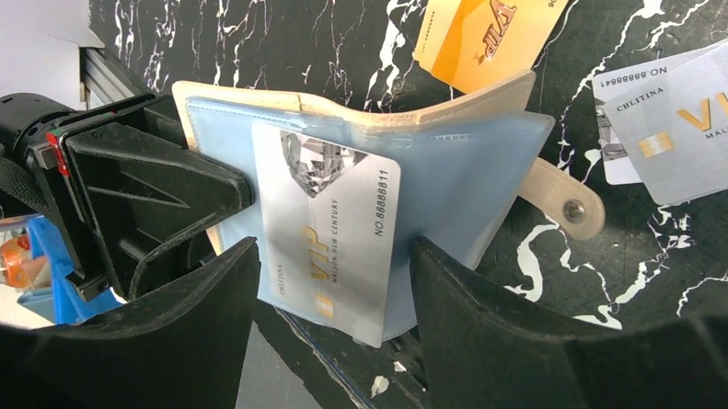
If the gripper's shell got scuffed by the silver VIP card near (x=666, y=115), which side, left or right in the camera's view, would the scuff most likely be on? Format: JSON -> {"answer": "right"}
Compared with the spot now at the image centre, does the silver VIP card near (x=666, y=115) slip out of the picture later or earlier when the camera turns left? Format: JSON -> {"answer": "earlier"}
